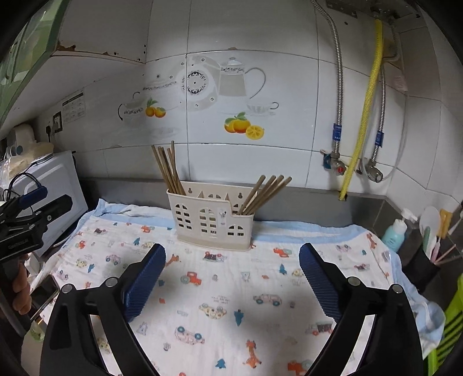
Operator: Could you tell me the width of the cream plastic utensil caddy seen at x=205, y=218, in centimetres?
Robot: 18.6cm
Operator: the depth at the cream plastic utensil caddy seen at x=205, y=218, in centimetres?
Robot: 38.3cm
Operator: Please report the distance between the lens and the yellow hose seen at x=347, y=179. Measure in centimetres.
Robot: 42.8cm
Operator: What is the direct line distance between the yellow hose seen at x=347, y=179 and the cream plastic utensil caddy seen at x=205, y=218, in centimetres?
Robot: 40.4cm
